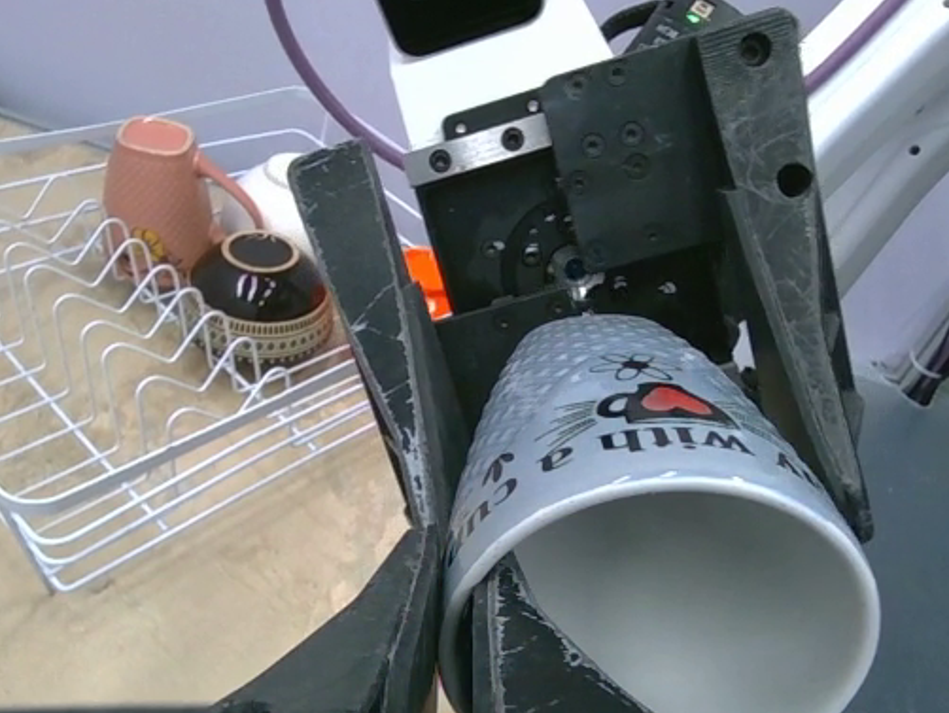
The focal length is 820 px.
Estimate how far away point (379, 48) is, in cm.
72.8
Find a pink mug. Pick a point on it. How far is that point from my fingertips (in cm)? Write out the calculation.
Where the fingertips would meet: pixel (461, 551), depth ≈ 14.8 cm
Pink mug: pixel (159, 171), depth ≈ 56.1 cm
Ahead = object depth − fingertip depth = 56.1 − 14.8 = 41.3 cm
Right of the fingertips ≈ -22.9 cm
Down from the fingertips ≈ -19.4 cm
Total distance = √(ahead² + right² + down²) = √(41.3² + (-22.9)² + (-19.4)²) = 51.1 cm
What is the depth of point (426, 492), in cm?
16.4
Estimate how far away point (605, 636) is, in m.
0.164
